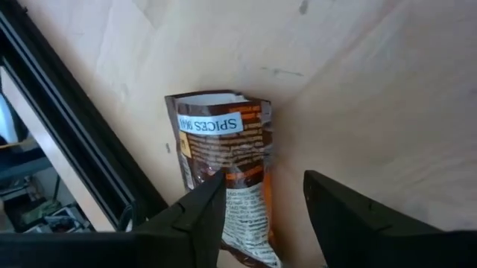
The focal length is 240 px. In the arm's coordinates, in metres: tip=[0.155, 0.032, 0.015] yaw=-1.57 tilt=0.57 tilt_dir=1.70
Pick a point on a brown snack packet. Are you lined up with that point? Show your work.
Brown snack packet: at (220, 120)
Going straight down, the gripper lands at: (288, 152)
Offset right in the picture: about -0.024 m
Offset up in the picture: about 0.023 m
Picture right, in the arm's axes = (cos(yaw), sin(yaw)) = (cos(-1.57), sin(-1.57)) = (0.001, -1.000)
Picture up, in the arm's axes = (-sin(yaw), cos(yaw)) = (1.000, 0.001)
Move = offset right * picture right + offset up * picture up = -0.024 * (0.001, -1.000) + 0.023 * (1.000, 0.001) = (0.023, 0.024) m
Target = tip + move = (0.155, 0.032) + (0.023, 0.024) = (0.178, 0.056) m
Length of the move = sqrt(0.023^2 + 0.024^2) = 0.033 m
Lined up (within 0.02 m)? 0.033 >= 0.02, so no
